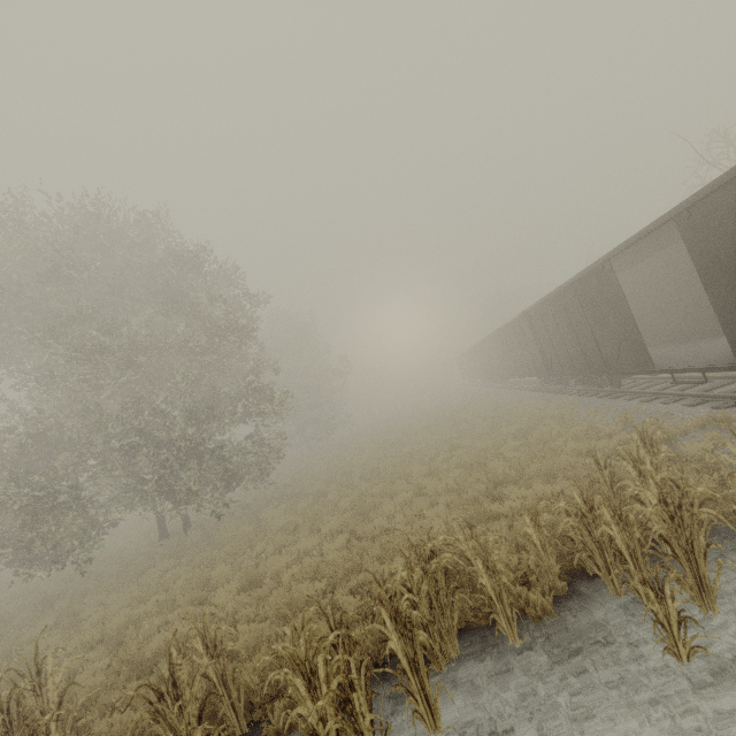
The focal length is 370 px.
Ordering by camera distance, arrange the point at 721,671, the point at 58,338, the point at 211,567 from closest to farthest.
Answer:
the point at 721,671 → the point at 211,567 → the point at 58,338

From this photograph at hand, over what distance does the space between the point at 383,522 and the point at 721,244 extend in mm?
9702

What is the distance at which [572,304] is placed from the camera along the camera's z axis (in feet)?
45.5

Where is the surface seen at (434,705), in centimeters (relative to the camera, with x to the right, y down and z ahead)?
(76, 388, 423)

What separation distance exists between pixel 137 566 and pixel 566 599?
16.0m

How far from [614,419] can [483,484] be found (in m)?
5.45

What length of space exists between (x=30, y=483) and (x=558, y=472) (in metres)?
18.6

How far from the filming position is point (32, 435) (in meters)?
15.2

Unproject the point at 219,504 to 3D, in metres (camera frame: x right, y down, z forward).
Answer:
(-6.12, 5.60, 15.12)

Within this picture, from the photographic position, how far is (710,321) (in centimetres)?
1223

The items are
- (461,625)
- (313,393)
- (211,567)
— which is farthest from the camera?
(313,393)

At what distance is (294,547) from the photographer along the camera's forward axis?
34.4 ft

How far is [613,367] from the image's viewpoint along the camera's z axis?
12539mm

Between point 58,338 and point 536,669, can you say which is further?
point 58,338

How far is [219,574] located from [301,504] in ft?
18.3

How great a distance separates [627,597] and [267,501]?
1686cm

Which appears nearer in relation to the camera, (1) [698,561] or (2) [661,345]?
(1) [698,561]

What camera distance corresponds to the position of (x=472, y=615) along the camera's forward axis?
5.93 metres

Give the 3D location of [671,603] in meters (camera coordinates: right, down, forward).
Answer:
(3.28, 2.55, 3.98)

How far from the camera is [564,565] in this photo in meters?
6.39

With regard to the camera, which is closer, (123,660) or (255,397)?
(123,660)

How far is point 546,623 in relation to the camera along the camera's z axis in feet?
17.4
